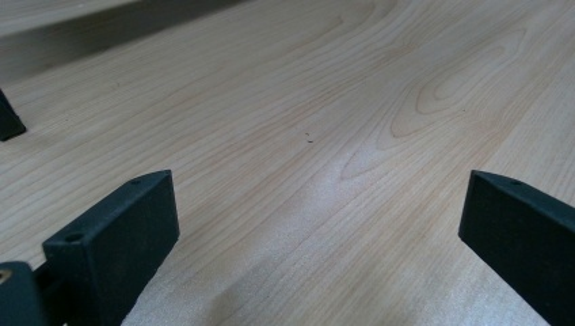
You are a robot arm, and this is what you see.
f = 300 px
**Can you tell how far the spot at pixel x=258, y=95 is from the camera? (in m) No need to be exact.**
0.21 m

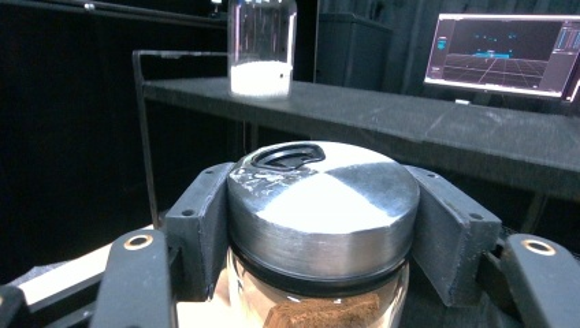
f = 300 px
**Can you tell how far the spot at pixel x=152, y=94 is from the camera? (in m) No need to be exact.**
0.30 m

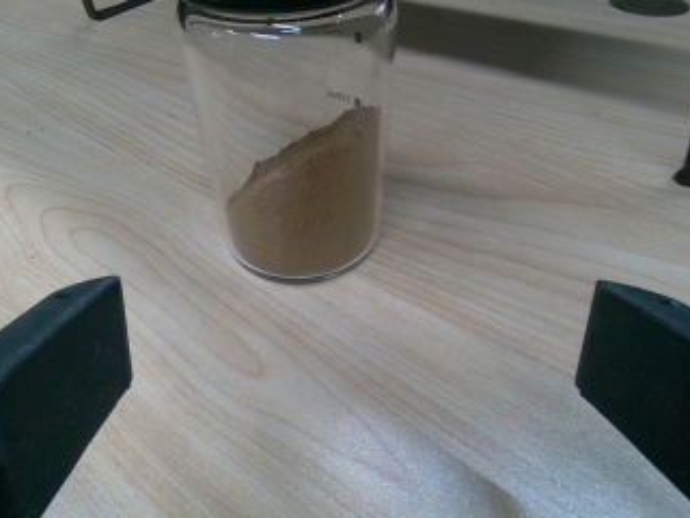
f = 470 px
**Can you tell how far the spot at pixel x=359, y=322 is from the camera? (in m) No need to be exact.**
0.21 m

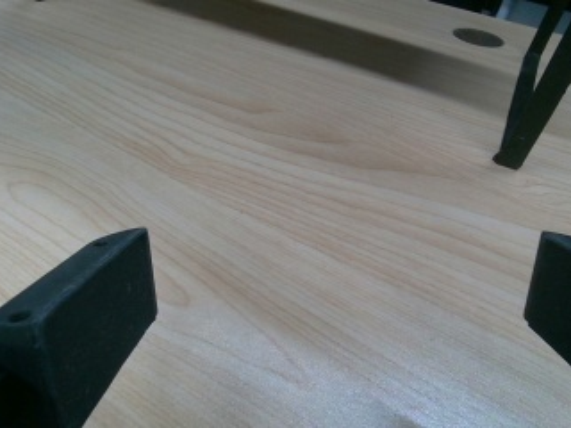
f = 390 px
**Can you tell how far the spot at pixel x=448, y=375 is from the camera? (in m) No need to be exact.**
0.17 m

